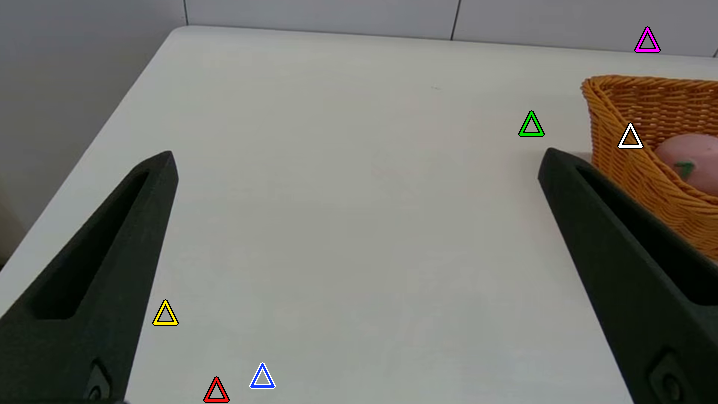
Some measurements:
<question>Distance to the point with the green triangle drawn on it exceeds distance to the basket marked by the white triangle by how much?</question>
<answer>6.8 inches</answer>
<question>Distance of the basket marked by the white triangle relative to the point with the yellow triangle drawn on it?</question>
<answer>14.6 inches</answer>
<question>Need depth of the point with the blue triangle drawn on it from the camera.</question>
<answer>11.9 inches</answer>
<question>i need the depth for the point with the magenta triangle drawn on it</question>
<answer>28.4 inches</answer>
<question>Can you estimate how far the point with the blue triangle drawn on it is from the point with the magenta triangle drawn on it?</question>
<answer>28.7 inches</answer>
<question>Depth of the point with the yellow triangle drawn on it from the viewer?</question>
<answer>12.8 inches</answer>
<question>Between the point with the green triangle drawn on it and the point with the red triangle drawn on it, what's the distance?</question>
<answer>17.3 inches</answer>
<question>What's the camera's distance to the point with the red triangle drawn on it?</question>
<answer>11.5 inches</answer>
